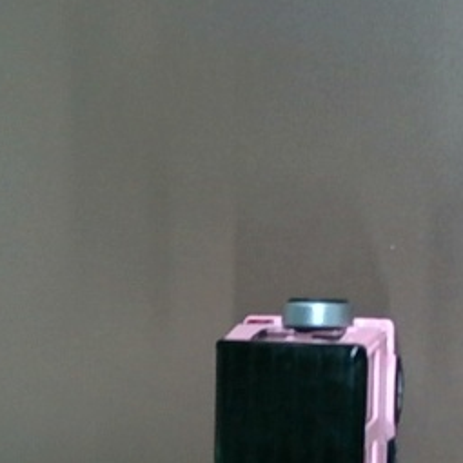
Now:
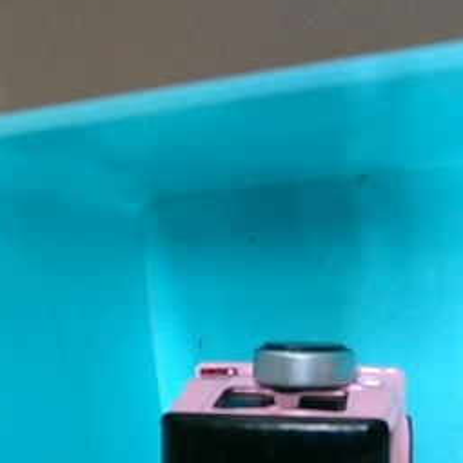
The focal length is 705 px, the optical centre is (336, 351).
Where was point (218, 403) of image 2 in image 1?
moved
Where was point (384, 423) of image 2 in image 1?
moved
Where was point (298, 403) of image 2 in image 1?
moved
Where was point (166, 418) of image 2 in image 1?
moved
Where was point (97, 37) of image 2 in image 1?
out of view
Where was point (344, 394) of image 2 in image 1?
moved
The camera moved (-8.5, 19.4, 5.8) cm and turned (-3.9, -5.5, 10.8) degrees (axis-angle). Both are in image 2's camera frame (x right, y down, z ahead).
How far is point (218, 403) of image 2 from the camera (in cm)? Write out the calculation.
In image 1: it moved, so can't triangulate
Estimated depth ≈ 13.9 cm
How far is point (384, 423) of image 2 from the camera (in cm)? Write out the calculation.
In image 1: it moved, so can't triangulate
Estimated depth ≈ 12.9 cm
